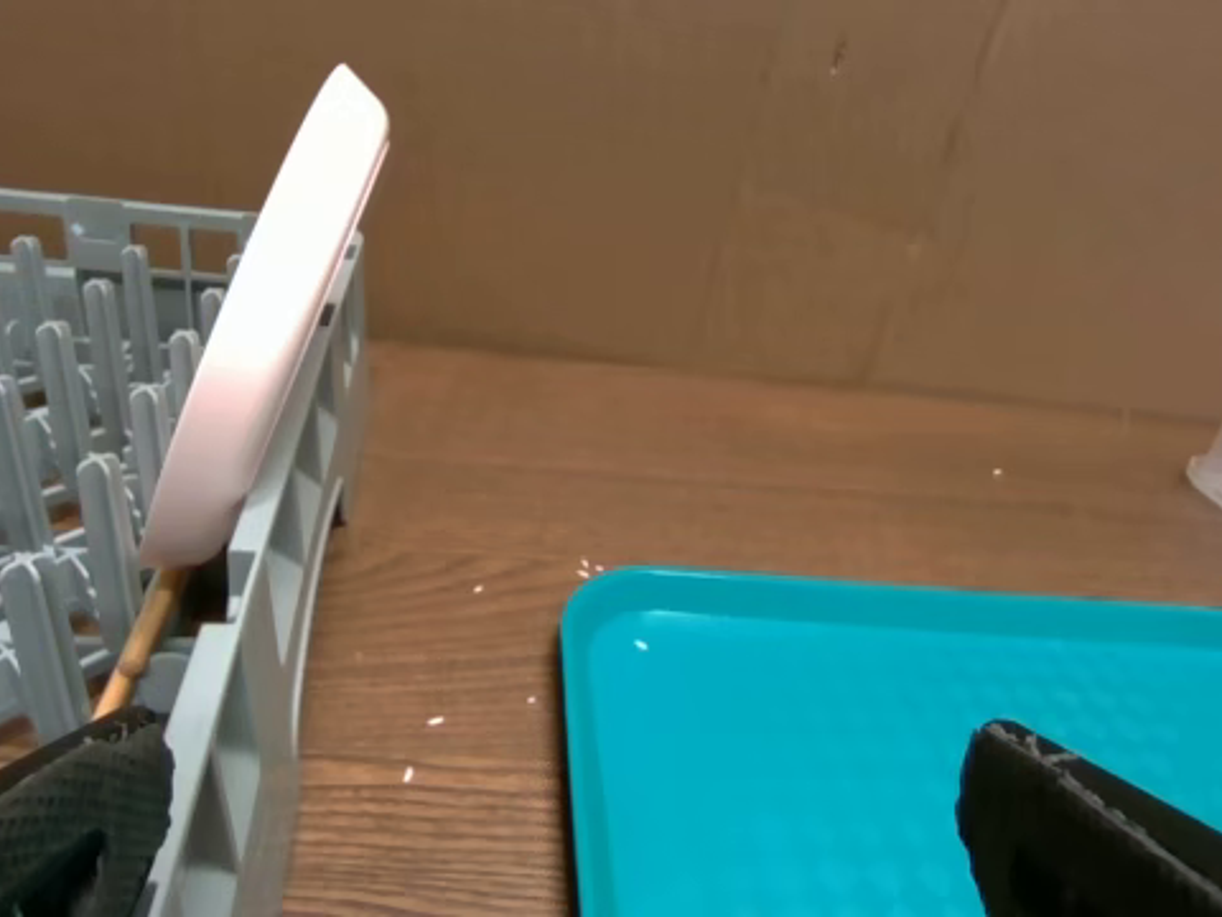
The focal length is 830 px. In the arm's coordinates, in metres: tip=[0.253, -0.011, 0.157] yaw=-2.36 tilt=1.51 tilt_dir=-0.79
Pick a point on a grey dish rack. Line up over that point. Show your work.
Grey dish rack: pixel (16, 650)
Where the gripper would land: below the image
Error right in the image ≈ -0.140 m
Error up in the image ≈ 0.106 m
Image right, in the arm's axes = (cos(yaw), sin(yaw)) = (cos(-2.36), sin(-2.36)) = (-0.710, -0.704)
Image up, in the arm's axes = (-sin(yaw), cos(yaw)) = (0.704, -0.710)
Move = error right × image right + error up × image up = -0.140 × (-0.710, -0.704) + 0.106 × (0.704, -0.710) = (0.174, 0.023) m
New position = tip + move = (0.253, -0.011) + (0.174, 0.023) = (0.427, 0.012) m
Distance to move = √(0.174² + 0.023²) = 0.176 m
Lined up before moving (within 0.02 m)? 0.176 ≥ 0.02, so no
